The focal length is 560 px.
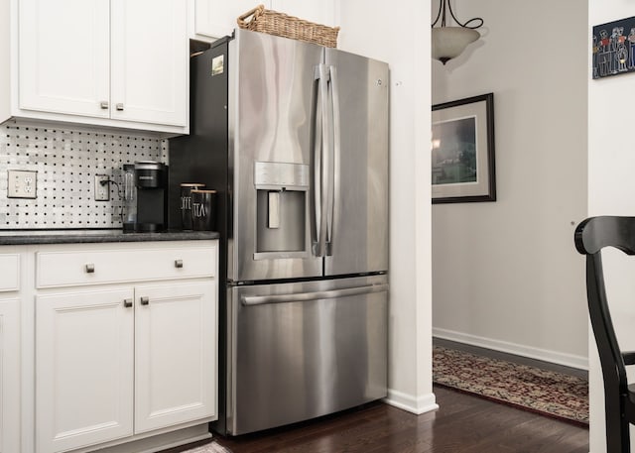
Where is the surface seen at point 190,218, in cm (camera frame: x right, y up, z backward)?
(-58, 4, -257)

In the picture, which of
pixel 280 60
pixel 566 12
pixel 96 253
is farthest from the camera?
pixel 566 12

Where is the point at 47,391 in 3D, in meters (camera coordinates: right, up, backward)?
(-0.99, -0.60, -2.05)

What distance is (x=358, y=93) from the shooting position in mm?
2842

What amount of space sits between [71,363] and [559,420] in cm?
222

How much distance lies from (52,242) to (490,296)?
3115 millimetres

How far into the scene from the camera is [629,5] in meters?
2.03

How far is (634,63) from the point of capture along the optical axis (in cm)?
201

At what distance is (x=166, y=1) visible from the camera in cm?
260

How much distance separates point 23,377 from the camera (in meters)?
2.01

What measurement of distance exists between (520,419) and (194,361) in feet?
5.22

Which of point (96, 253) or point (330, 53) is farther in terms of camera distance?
point (330, 53)

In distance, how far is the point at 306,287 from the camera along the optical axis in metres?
2.62

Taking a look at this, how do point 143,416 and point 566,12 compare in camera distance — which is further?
point 566,12

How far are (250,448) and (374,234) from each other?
3.93 ft

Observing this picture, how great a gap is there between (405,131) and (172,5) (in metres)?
1.30

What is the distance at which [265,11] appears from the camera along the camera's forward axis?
261 cm

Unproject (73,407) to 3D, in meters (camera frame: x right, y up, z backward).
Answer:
(-0.91, -0.68, -2.11)

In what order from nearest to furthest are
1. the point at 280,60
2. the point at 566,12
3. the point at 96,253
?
1. the point at 96,253
2. the point at 280,60
3. the point at 566,12

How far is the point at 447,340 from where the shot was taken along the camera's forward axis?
4.42 metres

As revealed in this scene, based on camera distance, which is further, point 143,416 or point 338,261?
point 338,261

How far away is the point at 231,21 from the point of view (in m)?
2.81

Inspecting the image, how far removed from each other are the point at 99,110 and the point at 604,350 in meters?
2.13
